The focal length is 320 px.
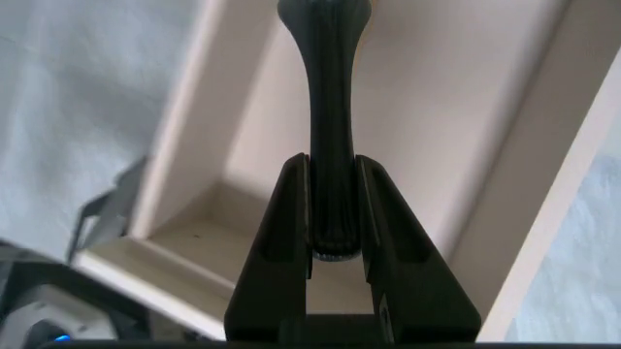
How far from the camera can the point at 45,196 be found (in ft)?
3.393

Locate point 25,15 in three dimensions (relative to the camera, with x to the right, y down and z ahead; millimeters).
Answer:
(-841, -475, 946)

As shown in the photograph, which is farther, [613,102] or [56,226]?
[56,226]

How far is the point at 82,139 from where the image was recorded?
3.228ft

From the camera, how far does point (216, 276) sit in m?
0.334

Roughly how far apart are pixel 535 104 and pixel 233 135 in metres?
0.368

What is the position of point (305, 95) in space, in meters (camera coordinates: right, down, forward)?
(-0.004, -0.106, 0.427)

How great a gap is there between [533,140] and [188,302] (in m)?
0.380

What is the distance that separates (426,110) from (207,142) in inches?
10.87

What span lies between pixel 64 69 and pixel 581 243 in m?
1.477

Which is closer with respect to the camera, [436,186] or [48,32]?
[436,186]

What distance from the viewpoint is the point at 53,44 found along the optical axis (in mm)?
971

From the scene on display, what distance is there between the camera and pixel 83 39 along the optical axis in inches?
37.59

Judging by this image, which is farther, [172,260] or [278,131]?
[278,131]

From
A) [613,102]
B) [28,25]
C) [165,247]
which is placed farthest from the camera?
[28,25]

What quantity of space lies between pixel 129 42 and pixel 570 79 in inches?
41.18

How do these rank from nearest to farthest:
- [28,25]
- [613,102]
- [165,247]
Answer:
[613,102] < [165,247] < [28,25]

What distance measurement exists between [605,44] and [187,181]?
0.427 meters

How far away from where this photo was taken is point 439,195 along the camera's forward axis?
408mm

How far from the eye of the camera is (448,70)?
15.84 inches

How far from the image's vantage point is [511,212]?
0.308 meters

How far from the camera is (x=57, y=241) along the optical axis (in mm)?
1035

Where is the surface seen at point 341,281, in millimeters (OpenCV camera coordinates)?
(43, 141, 416)
